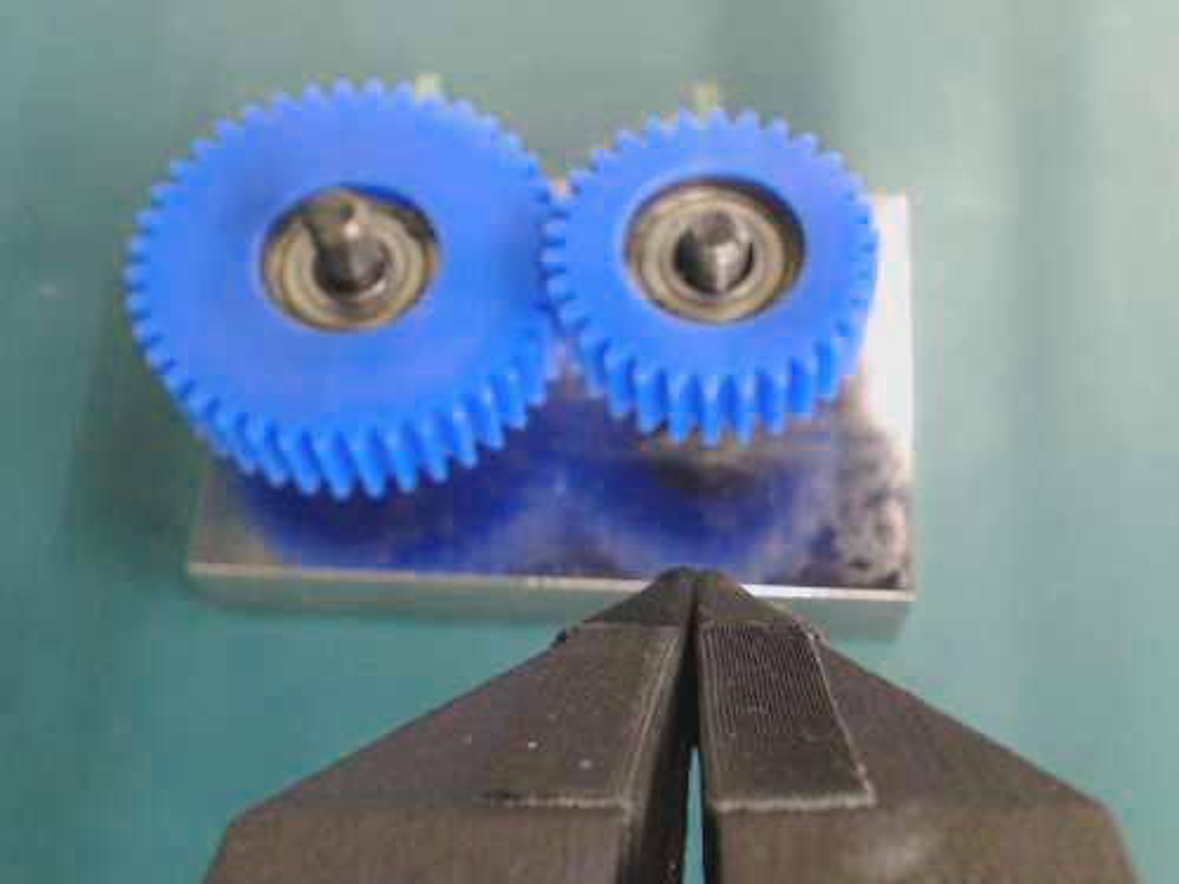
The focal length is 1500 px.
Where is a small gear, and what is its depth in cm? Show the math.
Pixel: (611, 293)
Opposite edges: (544, 266), (873, 291)
Span in the image = √((873 - 544)² + (291 - 266)²) = 330 px
Real span ≈ 6.0 cm
Distance from the camera = focal length × real span / span in the image = 1500 × 6.0 / 330 = 27.3 cm
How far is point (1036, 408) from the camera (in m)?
0.344
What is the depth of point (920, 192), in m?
0.366
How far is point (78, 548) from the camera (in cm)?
32.1
